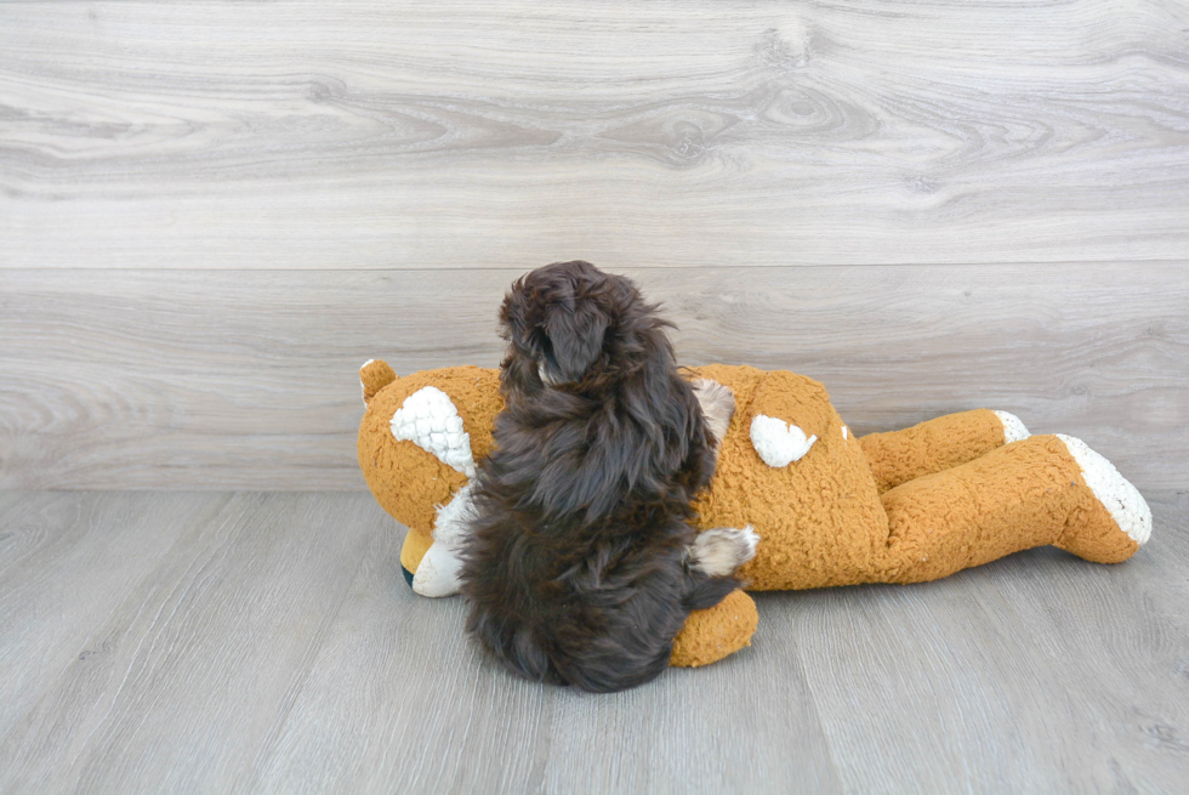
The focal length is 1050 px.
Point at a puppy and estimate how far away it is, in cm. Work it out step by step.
Pixel: (592, 490)
Opposite edges: (596, 268), (596, 691)
Apparent size = 691 - 268 = 423 px
Actual size ≈ 26.2 cm
Depth = focal length · actual size / apparent size = 1050 · 26.2 / 423 = 65.0 cm
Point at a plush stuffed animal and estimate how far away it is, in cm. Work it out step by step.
Pixel: (778, 488)
Opposite edges: (359, 464), (1148, 512)
Apparent size = √((1148 - 359)² + (512 - 464)²) = 790 px
Actual size ≈ 56.1 cm
Depth = focal length · actual size / apparent size = 1050 · 56.1 / 790 = 74.6 cm
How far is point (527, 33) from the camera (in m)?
0.837
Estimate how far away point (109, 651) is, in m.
0.739
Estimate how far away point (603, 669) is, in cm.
65.5
